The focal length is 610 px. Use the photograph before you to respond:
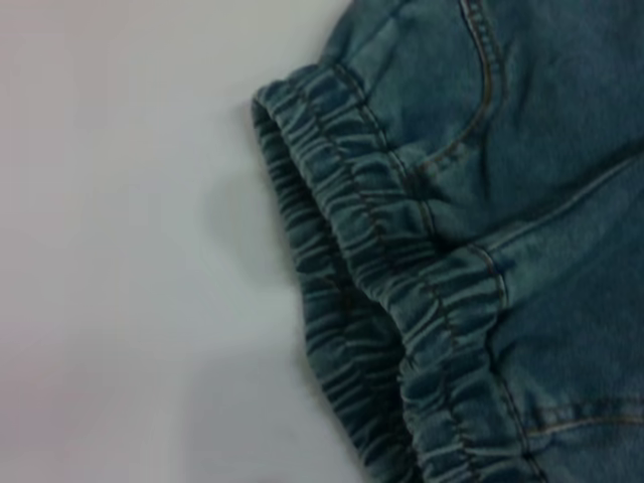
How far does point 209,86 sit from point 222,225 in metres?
0.069

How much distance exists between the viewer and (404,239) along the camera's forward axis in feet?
0.809

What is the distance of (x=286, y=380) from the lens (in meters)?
0.245

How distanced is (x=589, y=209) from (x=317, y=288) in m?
0.115

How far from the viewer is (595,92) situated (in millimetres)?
280

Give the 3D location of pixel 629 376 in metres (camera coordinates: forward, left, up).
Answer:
(0.239, -0.121, -0.051)

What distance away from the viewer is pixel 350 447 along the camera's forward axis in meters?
0.238

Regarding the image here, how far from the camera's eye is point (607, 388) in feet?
0.780

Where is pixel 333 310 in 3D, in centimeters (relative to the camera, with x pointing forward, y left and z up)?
(24.8, -0.7, -2.7)

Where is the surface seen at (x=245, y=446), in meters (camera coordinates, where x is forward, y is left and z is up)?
(0.238, 0.027, -0.078)

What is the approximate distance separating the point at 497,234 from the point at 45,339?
0.614 feet

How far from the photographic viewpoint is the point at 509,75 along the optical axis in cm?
28.2

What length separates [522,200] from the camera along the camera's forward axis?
0.259m

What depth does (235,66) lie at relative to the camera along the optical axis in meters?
0.289

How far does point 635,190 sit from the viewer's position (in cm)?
25.6

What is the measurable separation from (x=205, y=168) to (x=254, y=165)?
0.022m

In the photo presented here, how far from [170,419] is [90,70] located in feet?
0.542
